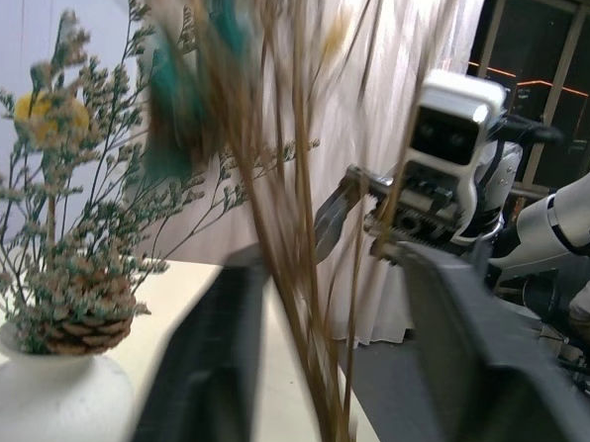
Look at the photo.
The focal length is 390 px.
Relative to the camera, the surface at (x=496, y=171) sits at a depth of 0.253 m.
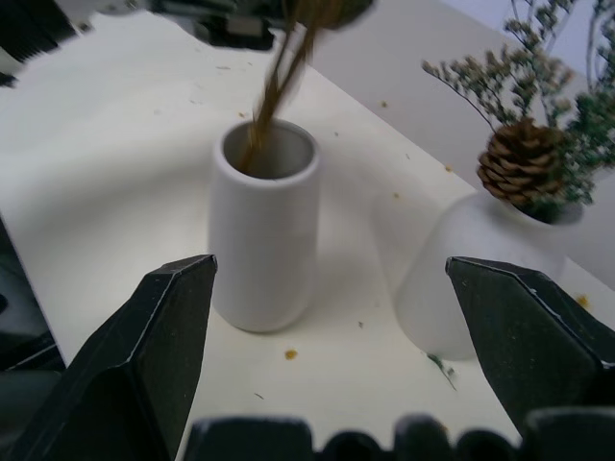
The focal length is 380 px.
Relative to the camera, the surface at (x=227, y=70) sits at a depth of 0.510 m.
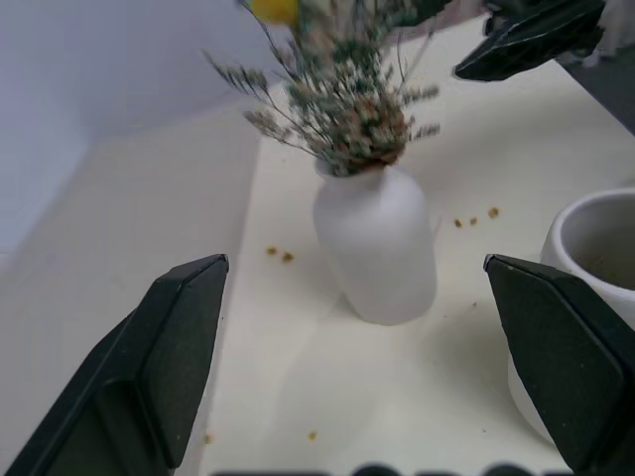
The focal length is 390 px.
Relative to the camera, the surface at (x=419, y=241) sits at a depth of 0.259 m.
